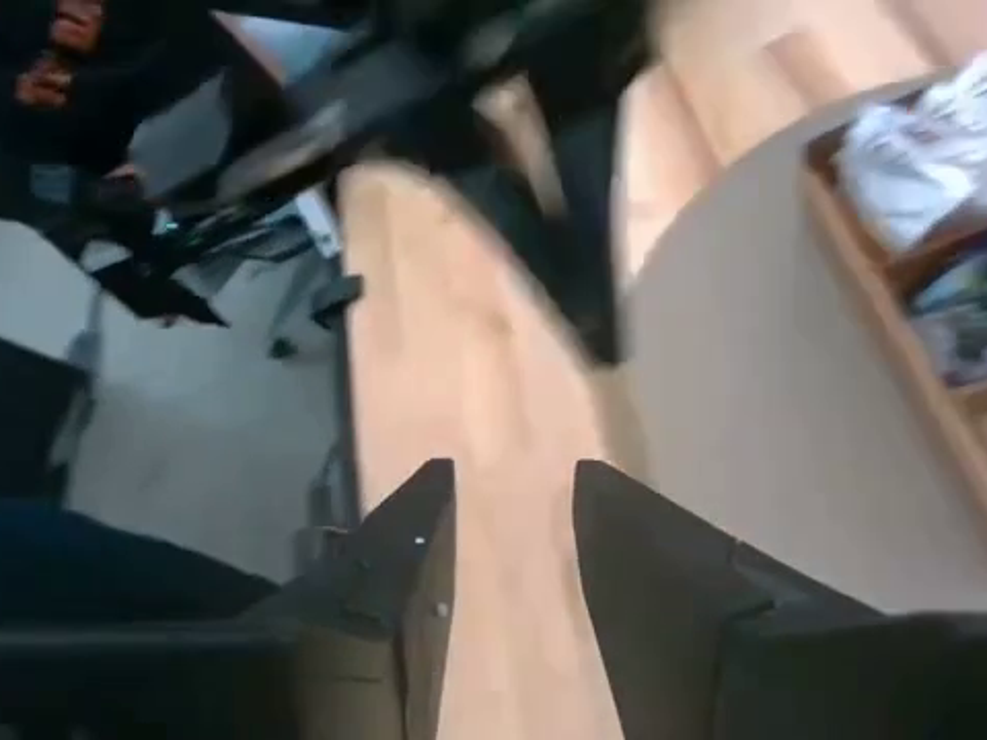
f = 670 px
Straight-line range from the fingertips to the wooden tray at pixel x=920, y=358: 30cm.
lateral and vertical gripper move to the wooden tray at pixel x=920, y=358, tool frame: 21cm right and 5cm down.
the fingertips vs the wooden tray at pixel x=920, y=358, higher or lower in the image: Lower.
